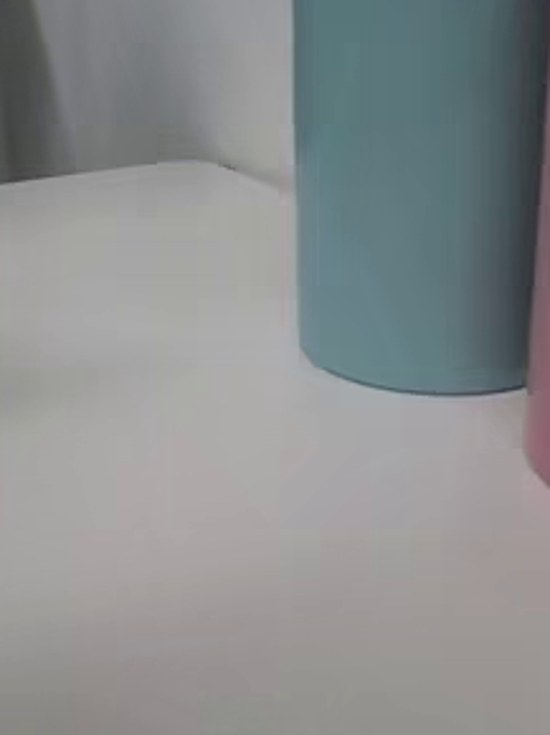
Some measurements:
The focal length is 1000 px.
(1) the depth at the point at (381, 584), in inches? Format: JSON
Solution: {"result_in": 14.0}
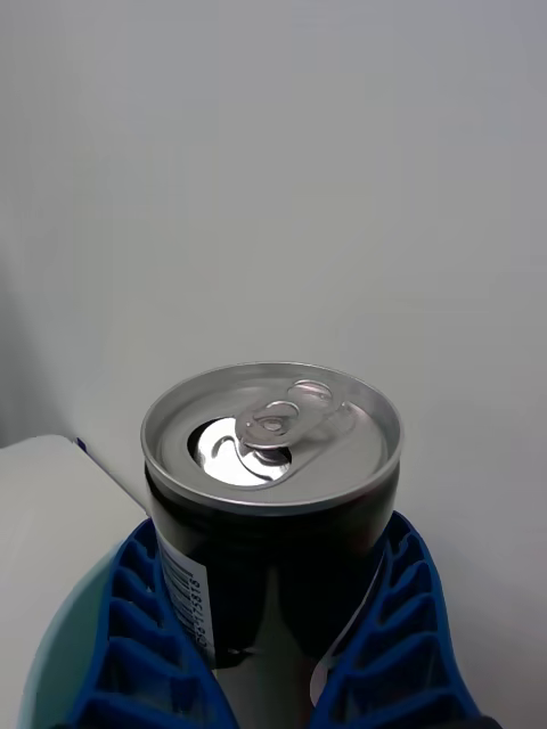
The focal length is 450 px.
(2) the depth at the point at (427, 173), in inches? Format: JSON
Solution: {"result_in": 8.3}
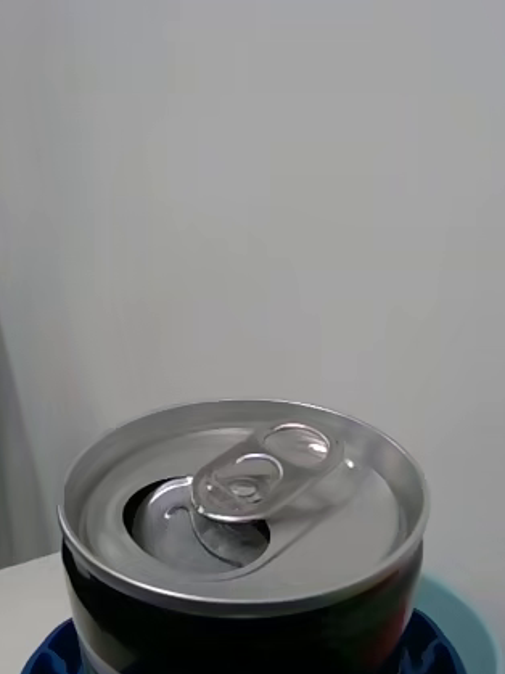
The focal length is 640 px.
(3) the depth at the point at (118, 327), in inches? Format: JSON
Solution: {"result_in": 31.1}
